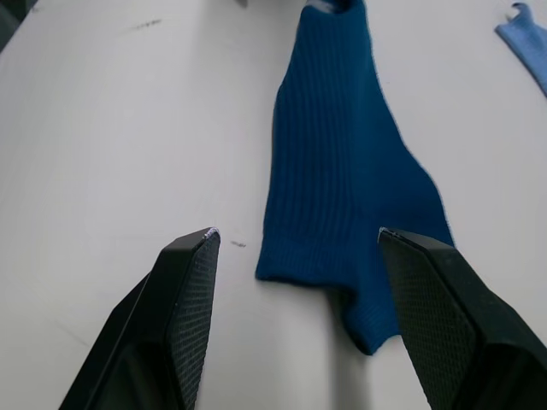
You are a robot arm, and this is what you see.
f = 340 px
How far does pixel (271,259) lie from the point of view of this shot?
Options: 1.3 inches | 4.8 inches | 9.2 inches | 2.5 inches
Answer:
4.8 inches
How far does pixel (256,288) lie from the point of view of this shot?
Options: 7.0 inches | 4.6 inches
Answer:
4.6 inches
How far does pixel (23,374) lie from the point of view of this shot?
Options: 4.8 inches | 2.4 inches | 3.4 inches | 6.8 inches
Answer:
3.4 inches
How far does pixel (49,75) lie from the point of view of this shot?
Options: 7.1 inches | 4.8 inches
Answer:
4.8 inches
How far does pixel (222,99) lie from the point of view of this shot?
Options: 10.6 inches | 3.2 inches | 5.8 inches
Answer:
5.8 inches
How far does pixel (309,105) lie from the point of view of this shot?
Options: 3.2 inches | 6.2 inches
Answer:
6.2 inches
